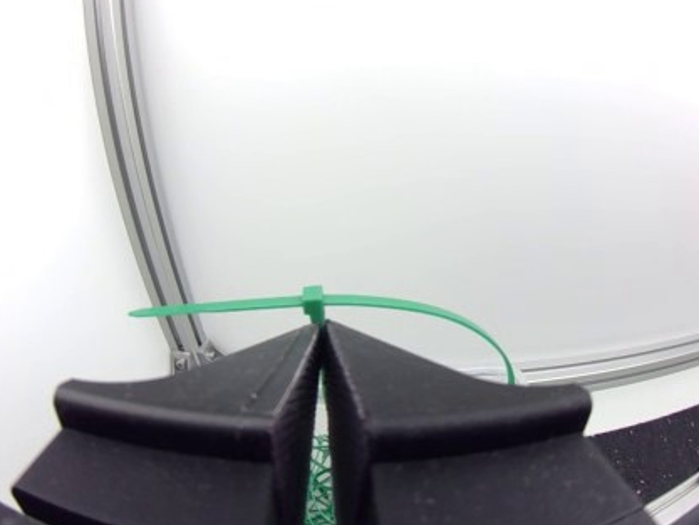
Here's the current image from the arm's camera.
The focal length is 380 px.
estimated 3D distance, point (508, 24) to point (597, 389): 48.4 centimeters
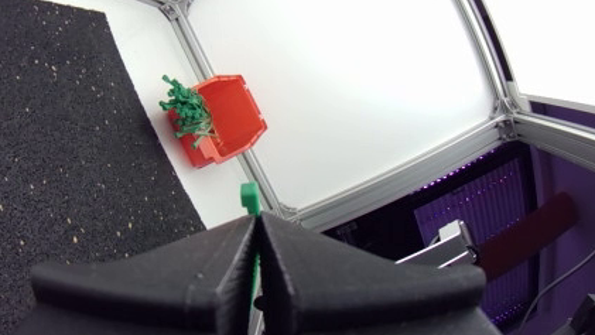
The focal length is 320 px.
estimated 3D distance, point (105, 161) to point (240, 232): 33.5 centimeters
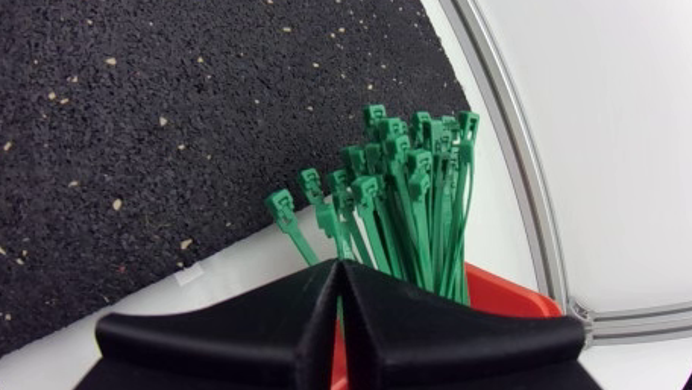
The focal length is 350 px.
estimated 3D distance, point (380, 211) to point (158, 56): 13.7 centimeters
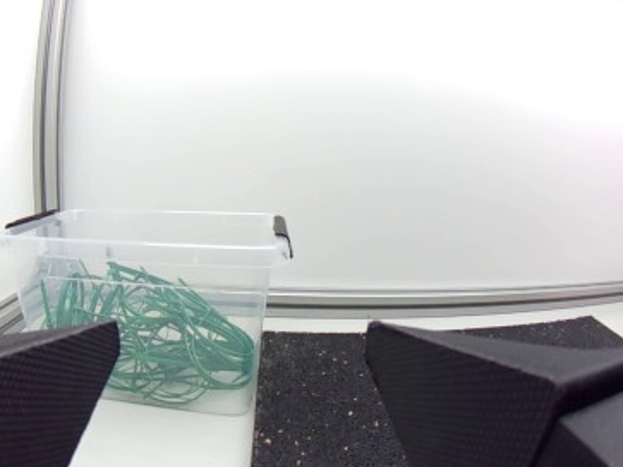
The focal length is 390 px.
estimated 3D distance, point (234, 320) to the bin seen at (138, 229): 21.3 centimeters
